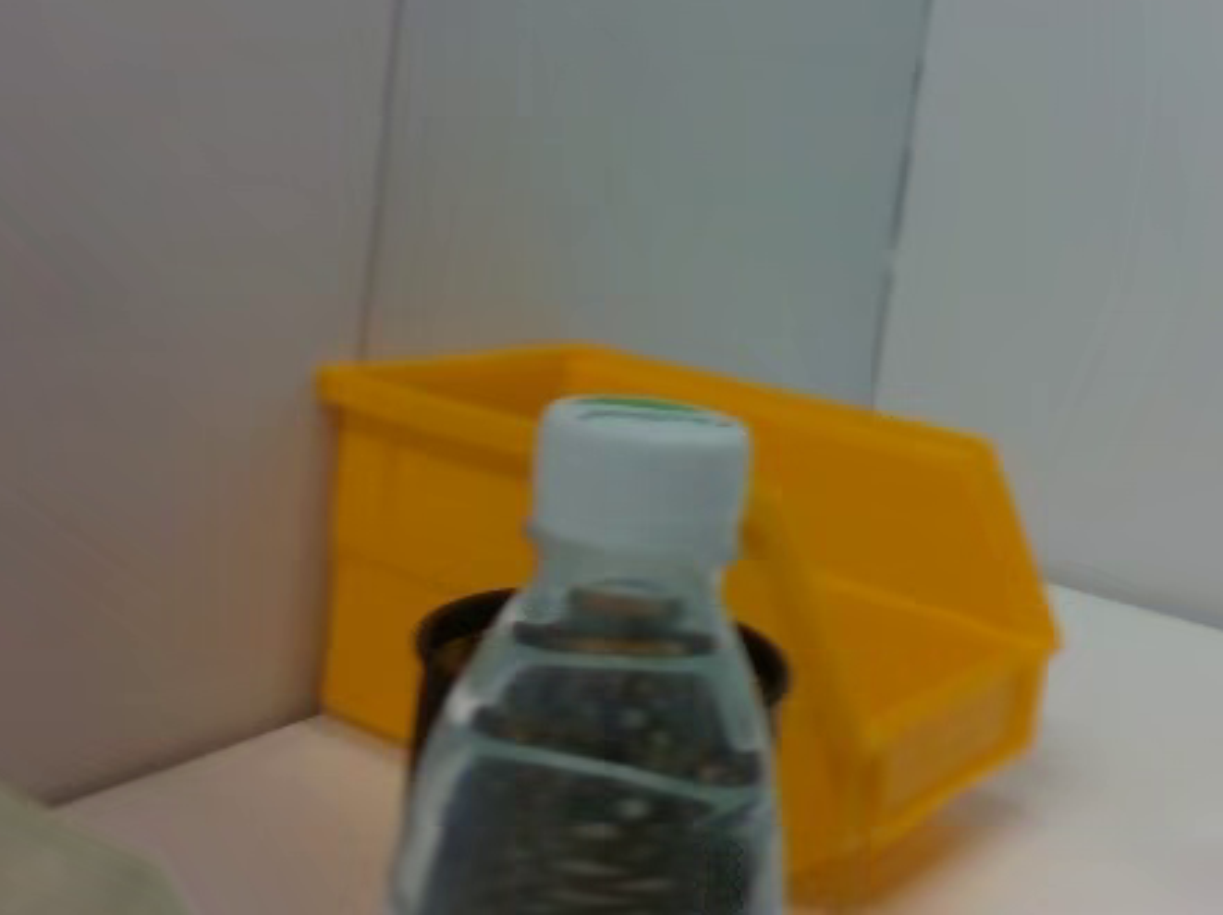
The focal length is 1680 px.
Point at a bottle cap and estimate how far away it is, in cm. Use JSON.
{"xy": [633, 472], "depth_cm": 23.3}
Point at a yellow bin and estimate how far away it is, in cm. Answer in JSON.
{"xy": [888, 569], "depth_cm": 58.8}
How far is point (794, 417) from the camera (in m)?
0.608
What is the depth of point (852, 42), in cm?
83.2
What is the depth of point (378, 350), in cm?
57.8
